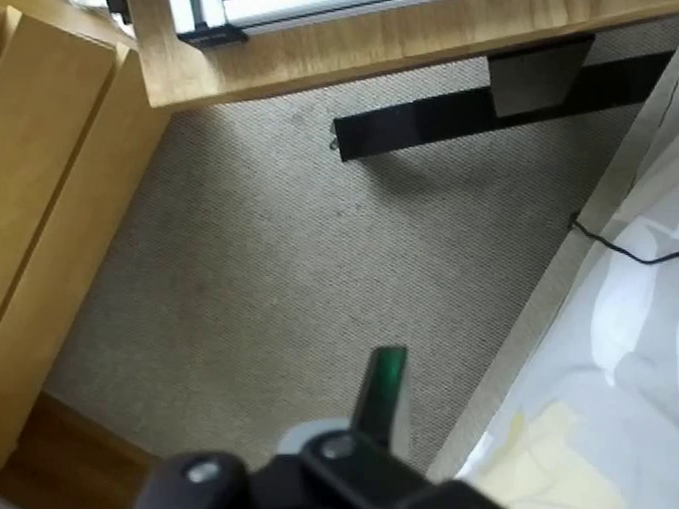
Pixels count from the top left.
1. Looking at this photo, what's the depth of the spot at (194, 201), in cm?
The depth is 143.7 cm.
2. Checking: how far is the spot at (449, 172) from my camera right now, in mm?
Close to 1327 mm.
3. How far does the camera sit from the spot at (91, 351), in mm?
The depth is 1505 mm.
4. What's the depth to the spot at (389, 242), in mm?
Roughly 1369 mm from the viewpoint.
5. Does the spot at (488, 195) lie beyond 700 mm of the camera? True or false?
true
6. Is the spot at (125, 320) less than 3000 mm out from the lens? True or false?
true
